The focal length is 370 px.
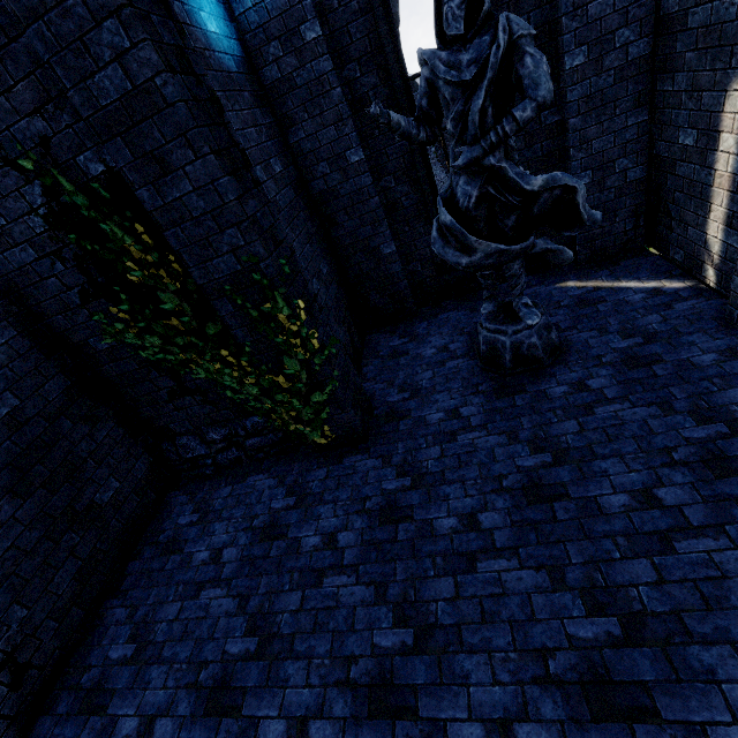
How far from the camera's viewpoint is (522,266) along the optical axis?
179 inches

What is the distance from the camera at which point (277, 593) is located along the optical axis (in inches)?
147

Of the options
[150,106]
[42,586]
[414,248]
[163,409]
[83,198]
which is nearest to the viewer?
[150,106]

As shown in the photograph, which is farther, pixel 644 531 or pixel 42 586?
pixel 42 586

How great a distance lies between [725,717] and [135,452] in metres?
6.35

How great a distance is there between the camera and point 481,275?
493 cm

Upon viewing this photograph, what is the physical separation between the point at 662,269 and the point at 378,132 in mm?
4710

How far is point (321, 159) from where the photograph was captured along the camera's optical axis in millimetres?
5613

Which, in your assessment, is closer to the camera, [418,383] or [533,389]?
[533,389]

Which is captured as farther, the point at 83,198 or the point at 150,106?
the point at 83,198

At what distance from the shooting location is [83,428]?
4.74 metres

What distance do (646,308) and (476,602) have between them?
4393 mm

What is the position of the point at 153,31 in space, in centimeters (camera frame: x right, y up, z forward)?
(-158, 247, 271)

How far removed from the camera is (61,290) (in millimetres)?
4195

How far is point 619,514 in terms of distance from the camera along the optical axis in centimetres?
313

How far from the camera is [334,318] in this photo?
5789 mm

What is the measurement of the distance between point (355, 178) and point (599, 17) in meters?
3.50

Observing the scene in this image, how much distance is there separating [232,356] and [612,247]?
6163mm

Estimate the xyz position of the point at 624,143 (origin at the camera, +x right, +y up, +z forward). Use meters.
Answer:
(3.60, 3.18, 5.21)

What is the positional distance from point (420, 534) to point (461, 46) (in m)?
4.58

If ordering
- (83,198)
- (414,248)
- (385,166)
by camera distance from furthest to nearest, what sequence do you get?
(414,248)
(385,166)
(83,198)

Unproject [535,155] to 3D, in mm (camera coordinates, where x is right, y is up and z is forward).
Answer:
(2535, 3254, 5613)

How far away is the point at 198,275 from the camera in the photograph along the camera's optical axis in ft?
11.9
